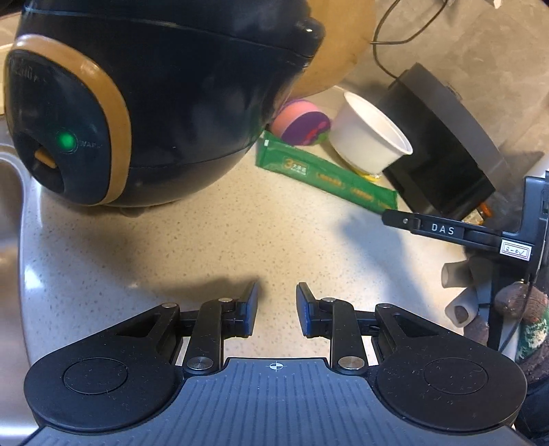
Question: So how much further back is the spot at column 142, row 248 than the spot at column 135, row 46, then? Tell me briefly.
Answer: Estimated 10.4 cm.

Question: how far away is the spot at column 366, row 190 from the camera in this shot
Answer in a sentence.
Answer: Its depth is about 35.2 cm.

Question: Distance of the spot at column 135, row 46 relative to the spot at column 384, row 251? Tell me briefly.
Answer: roughly 34.0 cm

